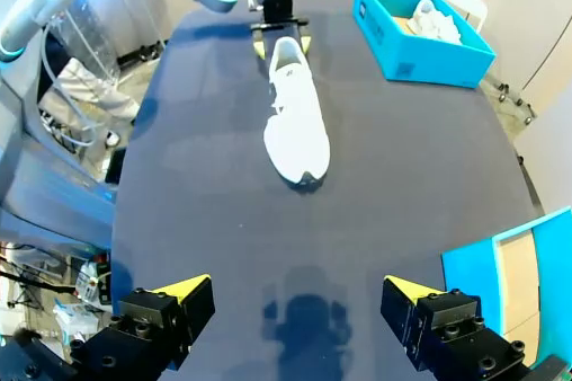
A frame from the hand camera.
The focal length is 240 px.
I'm about to grab the shoe located at (296, 141). How wide is it (inches)? Format: JSON
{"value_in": 3}
What's the camera's distance to the shoebox located at (411, 58) (inches)? Format: JSON
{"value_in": 17}
Measure the straight-line distance from the shoebox located at (411, 58) to the shoe located at (296, 141). Measure in inches. Format: JSON
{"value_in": 14}
